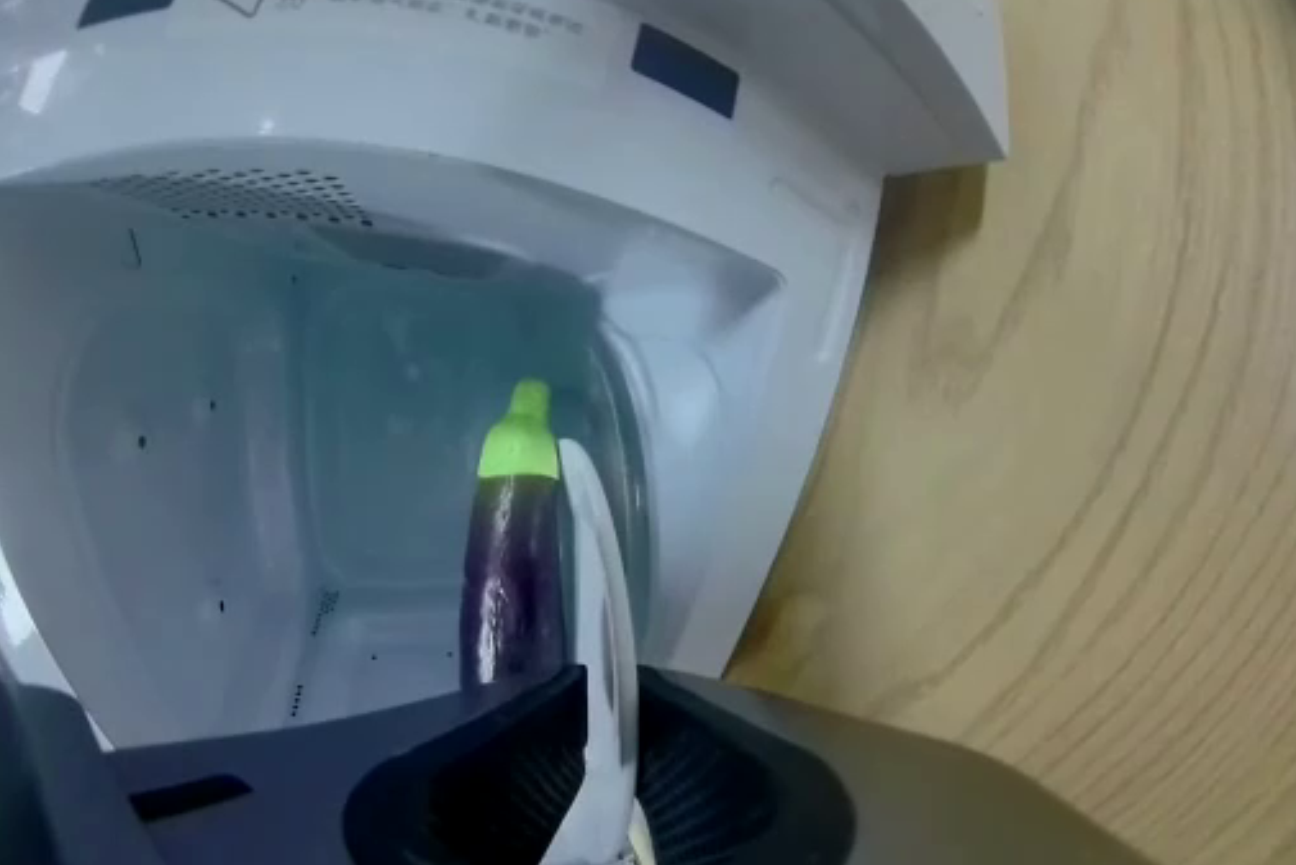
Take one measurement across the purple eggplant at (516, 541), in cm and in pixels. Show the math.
Actual span ≈ 3.5 cm
Edge pixels: (468, 541), (568, 541)
Span in pixels = 568 - 468 = 100 px
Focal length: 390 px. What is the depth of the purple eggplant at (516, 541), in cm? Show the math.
Depth = focal length × actual span / span in pixels = 390 × 3.5 / 100 = 13.7 cm
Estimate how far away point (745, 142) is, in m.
0.064
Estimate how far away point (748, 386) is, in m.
0.095
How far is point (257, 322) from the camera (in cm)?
18.5
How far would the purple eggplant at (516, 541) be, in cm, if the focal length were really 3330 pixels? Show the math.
Depth = focal length × actual span / span in pixels = 3330 × 3.5 / 100 = 116.5 cm
